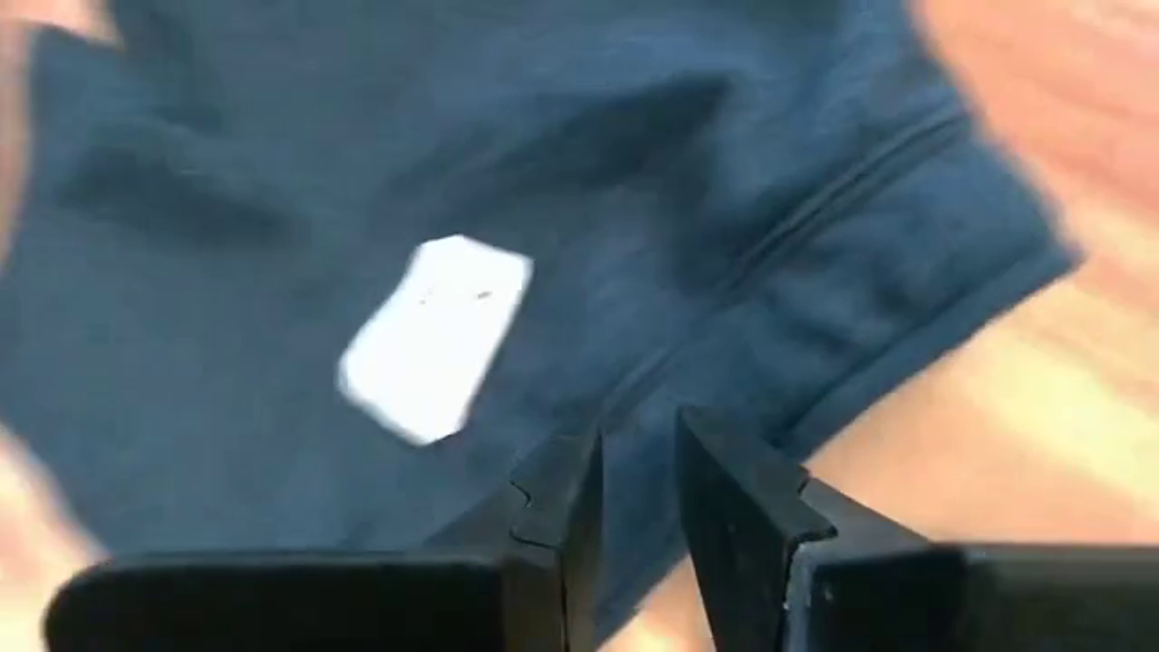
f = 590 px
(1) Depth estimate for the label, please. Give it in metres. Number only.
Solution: 0.169
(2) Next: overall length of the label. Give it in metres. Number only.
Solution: 0.063
